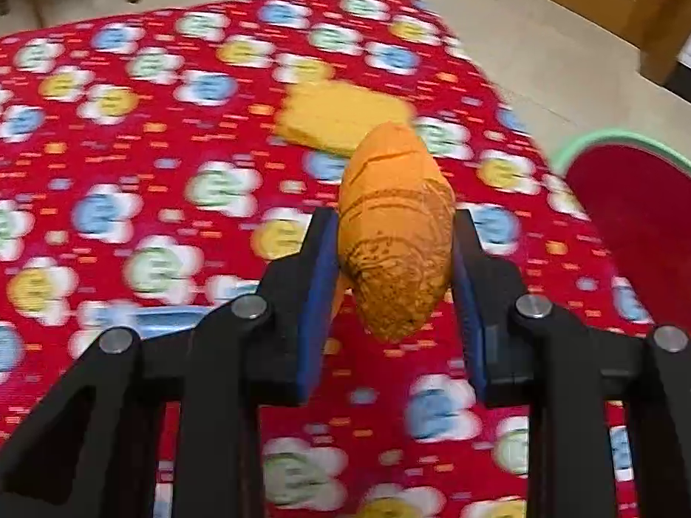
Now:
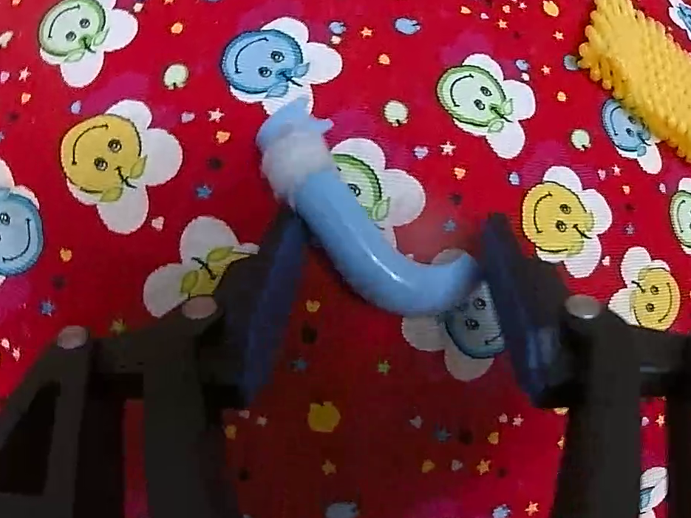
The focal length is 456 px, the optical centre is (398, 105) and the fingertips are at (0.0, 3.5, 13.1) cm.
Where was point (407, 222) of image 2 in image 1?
[191, 270]
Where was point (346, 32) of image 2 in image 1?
[134, 181]
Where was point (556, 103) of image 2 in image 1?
[270, 170]
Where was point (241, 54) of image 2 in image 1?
[82, 214]
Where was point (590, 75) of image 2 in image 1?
[292, 142]
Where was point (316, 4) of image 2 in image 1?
[115, 170]
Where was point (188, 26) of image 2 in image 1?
[53, 209]
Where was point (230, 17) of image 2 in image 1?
[72, 195]
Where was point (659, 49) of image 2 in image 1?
[345, 102]
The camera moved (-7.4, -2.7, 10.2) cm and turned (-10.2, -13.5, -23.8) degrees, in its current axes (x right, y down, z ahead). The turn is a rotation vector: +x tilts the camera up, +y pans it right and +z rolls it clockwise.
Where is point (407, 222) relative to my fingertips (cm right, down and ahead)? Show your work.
In image 1: (191, 270)
Lens distortion: too large to triangulate
Estimated depth ≈ 12.9 cm
Right of the camera = (x - centre x) · depth / focal length = (407 - 398) · 12.9 / 456 = 0.3 cm
Down from the camera = (y - centre y) · depth / focal length = (222 - 105) · 12.9 / 456 = 3.3 cm
From the fingertips = (right, down, depth) - fingertips = (0.3, 3.3, 12.9) - (0.0, 3.5, 13.1) = (0.3, -0.2, -0.2) cm
Would the fingertips close on that exact spot? yes
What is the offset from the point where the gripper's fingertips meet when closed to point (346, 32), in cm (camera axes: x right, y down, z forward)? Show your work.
In image 1: (134, 181)
Lens distortion: too large to triangulate
Estimated depth ≈ 15.6 cm
Right of the camera = (x - centre x) · depth / focal length = (346 - 398) · 15.6 / 456 = -1.8 cm
Down from the camera = (y - centre y) · depth / focal length = (32 - 105) · 15.6 / 456 = -2.5 cm
From the fingertips = (right, down, depth) - fingertips = (-1.8, -2.5, 15.6) - (0.0, 3.5, 13.1) = (-1.8, -6.0, 2.5) cm
Would the fingertips close on that exact spot? no
